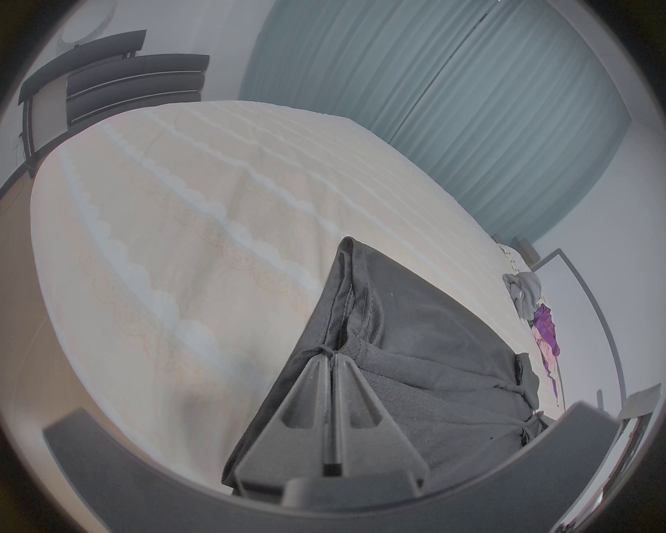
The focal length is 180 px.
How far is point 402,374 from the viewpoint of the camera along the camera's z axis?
0.393ft

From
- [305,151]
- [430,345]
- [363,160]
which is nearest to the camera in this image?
[430,345]

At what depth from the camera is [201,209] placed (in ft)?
0.410

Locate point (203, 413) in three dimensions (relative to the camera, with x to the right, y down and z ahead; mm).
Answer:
(-65, 74, 63)

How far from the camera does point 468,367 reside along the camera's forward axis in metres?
0.157

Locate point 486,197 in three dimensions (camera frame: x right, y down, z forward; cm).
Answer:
(133.9, -60.2, 119.9)

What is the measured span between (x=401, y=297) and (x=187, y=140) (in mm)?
325

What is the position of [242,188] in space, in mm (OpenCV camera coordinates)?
(-90, -80, 161)

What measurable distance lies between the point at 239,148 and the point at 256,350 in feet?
0.827

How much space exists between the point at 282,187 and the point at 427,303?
206 mm

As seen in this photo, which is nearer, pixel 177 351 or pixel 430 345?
pixel 177 351

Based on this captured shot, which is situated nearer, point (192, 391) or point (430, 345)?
point (192, 391)

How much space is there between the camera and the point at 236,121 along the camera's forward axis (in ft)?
0.839

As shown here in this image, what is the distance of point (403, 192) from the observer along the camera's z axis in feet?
1.356

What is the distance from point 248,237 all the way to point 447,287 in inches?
10.89

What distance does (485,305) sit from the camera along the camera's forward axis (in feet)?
0.970

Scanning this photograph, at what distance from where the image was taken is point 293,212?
0.581ft

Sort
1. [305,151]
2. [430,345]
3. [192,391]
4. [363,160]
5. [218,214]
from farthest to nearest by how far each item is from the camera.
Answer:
[363,160] → [305,151] → [430,345] → [218,214] → [192,391]

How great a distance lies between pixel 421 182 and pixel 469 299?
590 mm

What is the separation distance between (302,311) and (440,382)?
141mm

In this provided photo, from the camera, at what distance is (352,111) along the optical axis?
1.170 meters

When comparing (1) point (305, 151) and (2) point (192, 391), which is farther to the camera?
(1) point (305, 151)

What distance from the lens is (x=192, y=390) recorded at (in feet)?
0.218
